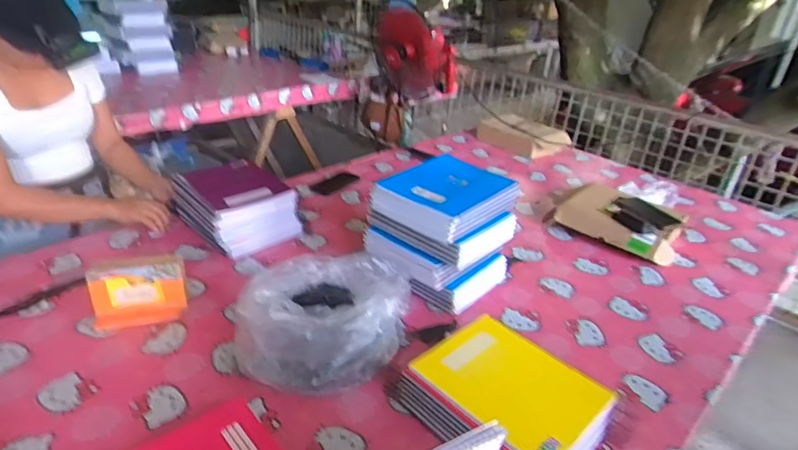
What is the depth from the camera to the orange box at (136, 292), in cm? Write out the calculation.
Opposite edges: (89, 298), (186, 282)
Actual size across the line of sight ≈ 18.7 cm
Apparent size = √((186 - 89)² + (298 - 282)²) = 98 px
Focal length ≈ 510 px
Distance = focal length × actual size / apparent size = 510 × 18.7 / 98 = 97.3 cm
